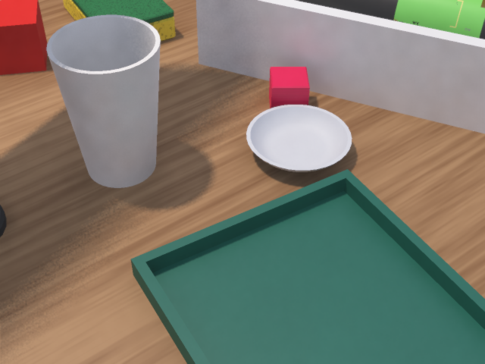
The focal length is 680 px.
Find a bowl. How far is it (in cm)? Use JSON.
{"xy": [298, 137], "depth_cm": 53.9}
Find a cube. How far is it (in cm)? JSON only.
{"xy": [289, 86], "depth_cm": 54.5}
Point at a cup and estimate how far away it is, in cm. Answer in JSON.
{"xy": [111, 97], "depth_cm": 43.6}
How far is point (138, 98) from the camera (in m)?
0.45
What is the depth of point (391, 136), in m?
0.55
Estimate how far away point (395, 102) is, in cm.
56.6
